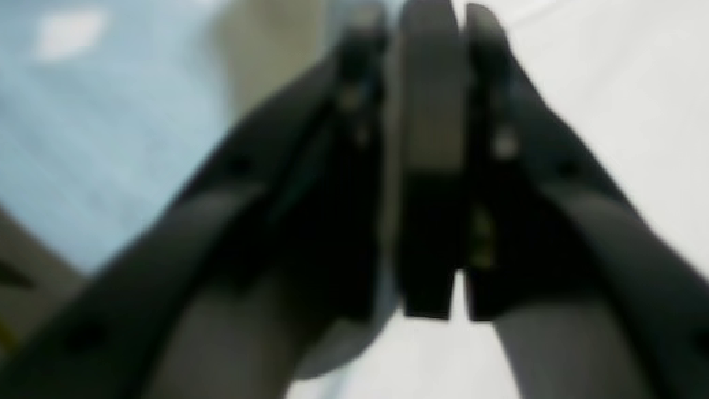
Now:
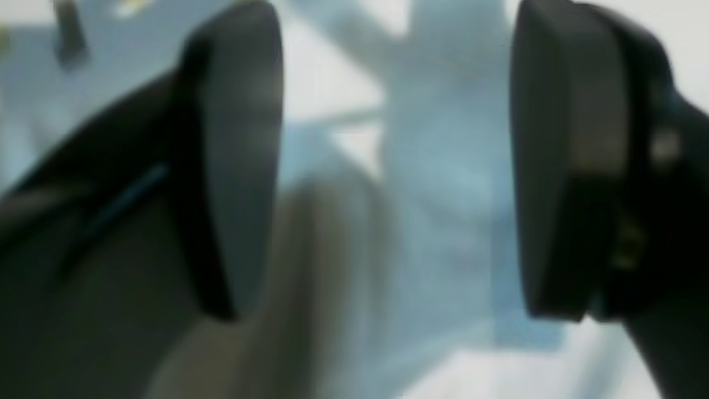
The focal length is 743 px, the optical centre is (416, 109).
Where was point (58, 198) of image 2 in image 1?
on the gripper
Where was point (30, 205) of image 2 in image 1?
on the gripper
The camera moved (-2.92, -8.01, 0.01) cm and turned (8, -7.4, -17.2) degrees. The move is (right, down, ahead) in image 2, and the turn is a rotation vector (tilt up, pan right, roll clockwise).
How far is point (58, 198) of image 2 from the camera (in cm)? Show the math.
Match in image 1: it moves with the camera, so can't triangulate
Depth ≈ 7.5 cm
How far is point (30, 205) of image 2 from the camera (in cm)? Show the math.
Match in image 1: it moves with the camera, so can't triangulate
Depth ≈ 7.3 cm
